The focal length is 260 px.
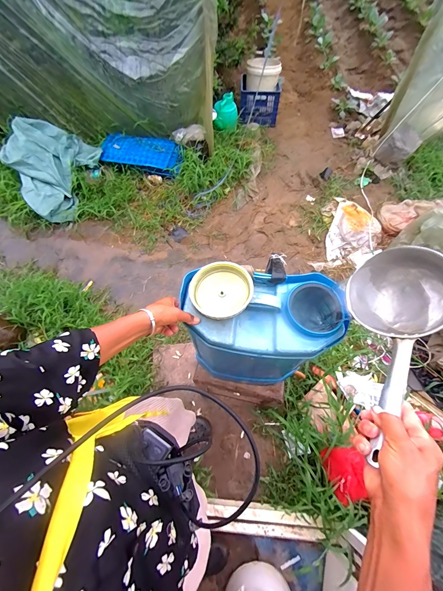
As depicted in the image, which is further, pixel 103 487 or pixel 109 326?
pixel 109 326

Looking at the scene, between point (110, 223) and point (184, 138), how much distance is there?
92.8cm

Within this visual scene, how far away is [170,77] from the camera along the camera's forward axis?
66.36 inches

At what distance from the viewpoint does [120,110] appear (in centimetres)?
199.8

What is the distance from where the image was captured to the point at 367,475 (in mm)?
303

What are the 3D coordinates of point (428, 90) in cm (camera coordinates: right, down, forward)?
(153.4, -152.0, 187.3)

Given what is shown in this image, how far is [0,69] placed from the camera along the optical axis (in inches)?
70.69

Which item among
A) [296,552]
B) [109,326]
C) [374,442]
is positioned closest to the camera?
[374,442]

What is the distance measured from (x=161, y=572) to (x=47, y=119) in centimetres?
283.9

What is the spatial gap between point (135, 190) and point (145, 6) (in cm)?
108.3

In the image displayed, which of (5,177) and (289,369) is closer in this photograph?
(289,369)

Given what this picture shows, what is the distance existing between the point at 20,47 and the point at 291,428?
9.546 feet

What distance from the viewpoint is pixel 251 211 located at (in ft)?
7.03

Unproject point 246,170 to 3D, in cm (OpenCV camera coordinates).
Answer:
(21.0, -105.0, 214.2)

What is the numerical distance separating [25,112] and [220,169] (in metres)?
1.59

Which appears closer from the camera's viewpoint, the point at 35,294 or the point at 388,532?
the point at 388,532

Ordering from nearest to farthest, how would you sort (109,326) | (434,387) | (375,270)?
(109,326), (375,270), (434,387)

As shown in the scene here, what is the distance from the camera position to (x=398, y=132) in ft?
6.65

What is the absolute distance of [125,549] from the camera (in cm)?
25.1

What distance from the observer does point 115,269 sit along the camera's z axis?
6.150 ft

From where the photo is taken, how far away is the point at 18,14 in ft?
4.98

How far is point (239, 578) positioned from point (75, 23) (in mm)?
2926

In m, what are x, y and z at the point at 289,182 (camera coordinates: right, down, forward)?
(0.603, -1.014, 2.279)
